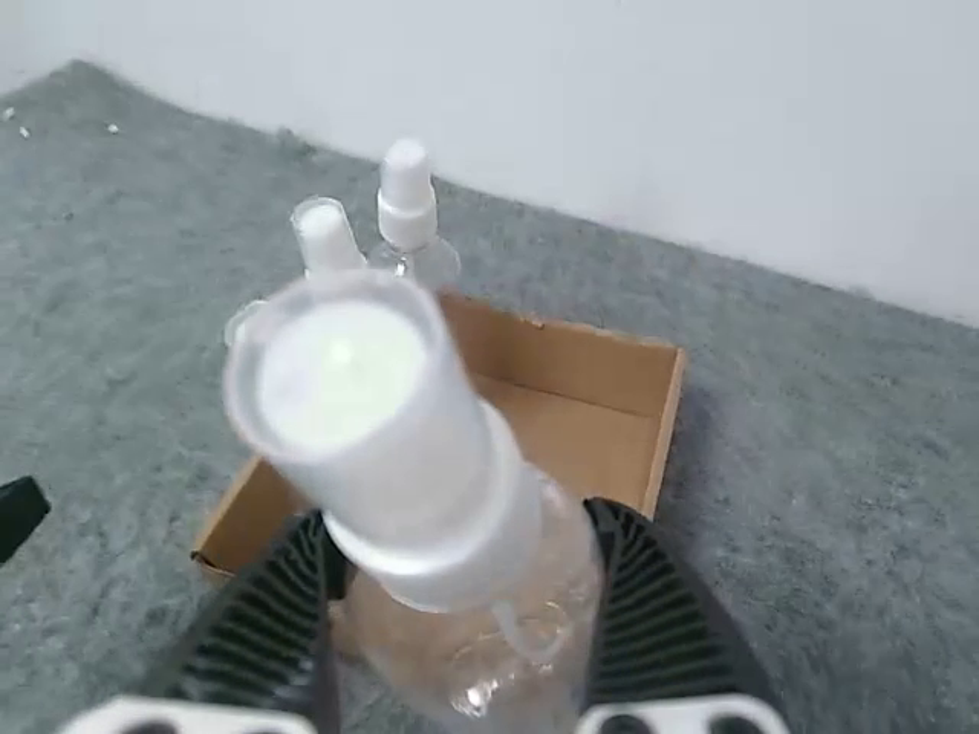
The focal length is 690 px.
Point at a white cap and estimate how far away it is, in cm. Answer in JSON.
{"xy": [406, 194], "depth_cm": 25.9}
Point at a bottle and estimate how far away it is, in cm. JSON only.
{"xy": [413, 251], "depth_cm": 28.2}
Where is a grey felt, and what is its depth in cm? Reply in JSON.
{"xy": [820, 500], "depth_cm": 31.6}
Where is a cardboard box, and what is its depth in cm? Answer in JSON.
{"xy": [586, 396], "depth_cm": 35.3}
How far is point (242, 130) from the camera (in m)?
0.548
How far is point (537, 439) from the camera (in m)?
0.341
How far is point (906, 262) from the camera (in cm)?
38.5
